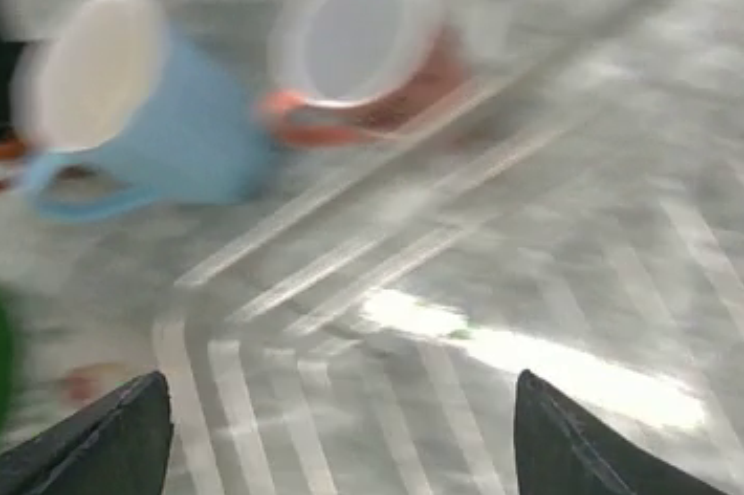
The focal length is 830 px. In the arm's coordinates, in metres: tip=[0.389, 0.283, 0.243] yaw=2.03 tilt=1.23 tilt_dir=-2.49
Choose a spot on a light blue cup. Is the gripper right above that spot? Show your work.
Light blue cup: at (120, 99)
Where the gripper would land: (620, 484)
Error right in the picture ≈ -0.189 m
Error up in the picture ≈ 0.174 m
Picture right, in the arm's axes = (cos(yaw), sin(yaw)) = (cos(2.03), sin(2.03)) = (-0.443, 0.896)
Picture up, in the arm's axes = (-sin(yaw), cos(yaw)) = (-0.896, -0.443)
Move = error right × picture right + error up × picture up = -0.189 × (-0.443, 0.896) + 0.174 × (-0.896, -0.443) = (-0.072, -0.246) m
Target = tip + move = (0.389, 0.283) + (-0.072, -0.246) = (0.317, 0.037) m
Length of the move = √((-0.072)² + (-0.246)²) = 0.256 m
Lined up (within 0.02 m)? 0.256 ≥ 0.02, so no
